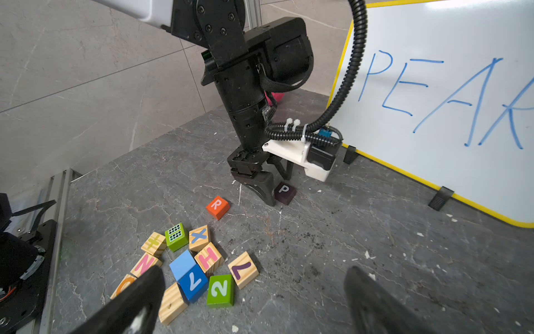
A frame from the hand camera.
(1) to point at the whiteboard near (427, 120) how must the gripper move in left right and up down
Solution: The offset is 9.4 inches right and 1.0 inches up.
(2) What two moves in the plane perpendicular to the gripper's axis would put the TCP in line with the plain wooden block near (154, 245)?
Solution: The alignment correction needed for the plain wooden block near (154, 245) in the gripper's own frame is 6.3 inches left and 5.6 inches down.
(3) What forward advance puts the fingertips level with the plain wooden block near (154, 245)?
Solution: Close to 5.7 inches.
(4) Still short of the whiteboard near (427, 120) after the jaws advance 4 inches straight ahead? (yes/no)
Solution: Yes
